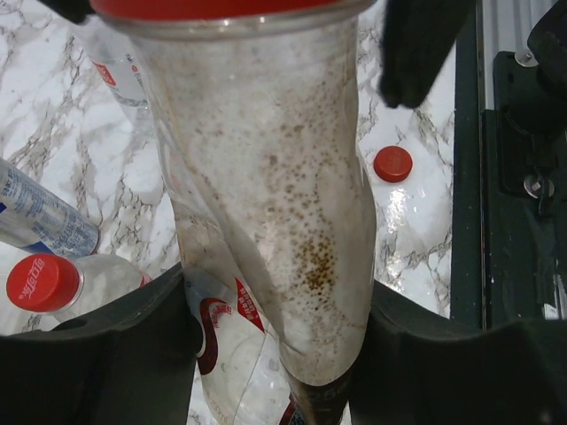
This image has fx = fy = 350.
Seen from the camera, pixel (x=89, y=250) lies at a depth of 13 in.
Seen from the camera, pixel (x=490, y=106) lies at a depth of 16 in.
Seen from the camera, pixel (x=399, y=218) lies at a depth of 14 in.
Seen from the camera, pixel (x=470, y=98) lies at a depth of 16 in.
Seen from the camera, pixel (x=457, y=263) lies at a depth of 14 in.
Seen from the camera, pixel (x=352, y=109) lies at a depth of 3 in.
